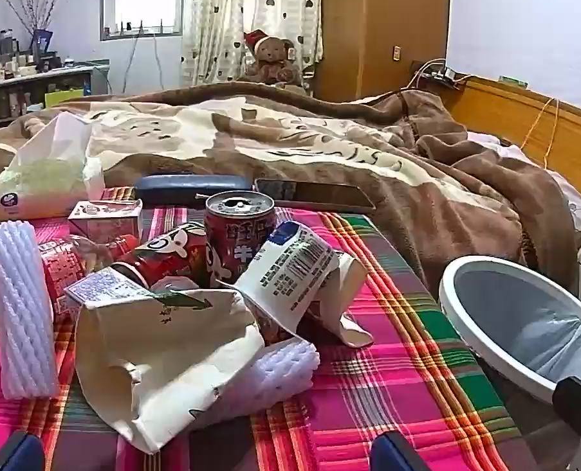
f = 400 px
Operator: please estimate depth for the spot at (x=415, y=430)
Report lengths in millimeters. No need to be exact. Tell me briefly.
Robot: Approximately 214 mm.
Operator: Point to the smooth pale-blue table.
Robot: I can't find the smooth pale-blue table in this picture.
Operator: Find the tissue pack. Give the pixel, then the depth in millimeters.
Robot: (x=47, y=184), 403 mm
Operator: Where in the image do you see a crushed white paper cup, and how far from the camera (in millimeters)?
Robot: (x=287, y=274), 233 mm
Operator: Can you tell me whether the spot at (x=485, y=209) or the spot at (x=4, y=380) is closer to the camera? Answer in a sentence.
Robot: The spot at (x=4, y=380) is closer to the camera.
